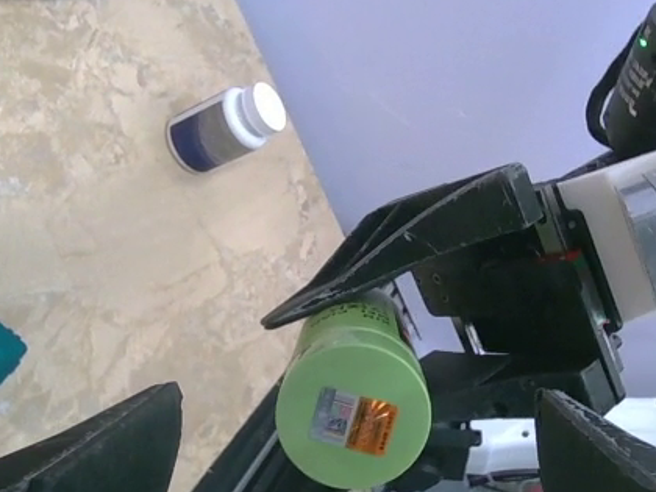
Do you know how wide the small white-capped bottle is? 4.8 cm
Compute the real length of the small white-capped bottle. 9.7 cm
Quick one: depth of the small white-capped bottle? 46.3 cm
